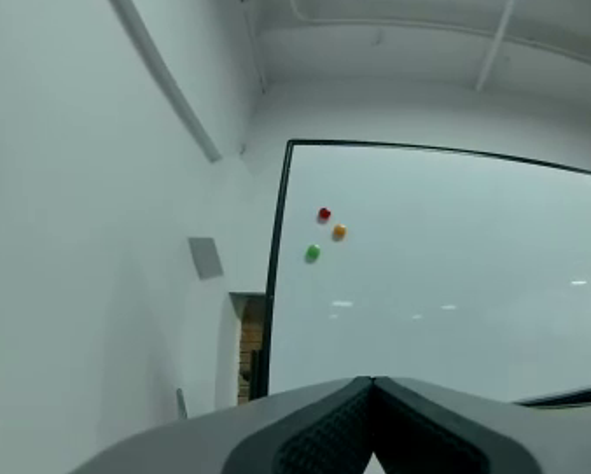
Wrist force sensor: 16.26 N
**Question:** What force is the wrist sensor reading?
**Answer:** 16.26 N

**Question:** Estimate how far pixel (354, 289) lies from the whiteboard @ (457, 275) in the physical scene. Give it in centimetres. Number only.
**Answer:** 24.6

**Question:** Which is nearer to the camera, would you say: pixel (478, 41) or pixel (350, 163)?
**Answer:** pixel (350, 163)

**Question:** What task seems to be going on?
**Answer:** Unclear, perhaps approaching a whiteboard

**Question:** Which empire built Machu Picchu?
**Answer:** The Inca Empire

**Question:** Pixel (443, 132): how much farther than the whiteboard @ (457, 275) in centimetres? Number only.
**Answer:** 98.8

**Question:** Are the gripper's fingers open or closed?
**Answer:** Closed or nearly closed

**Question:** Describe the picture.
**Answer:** A gripper points up at a black-framed whiteboard with red, orange and green round items on it, beside a white wall and beneath a pale ceiling with pipes.

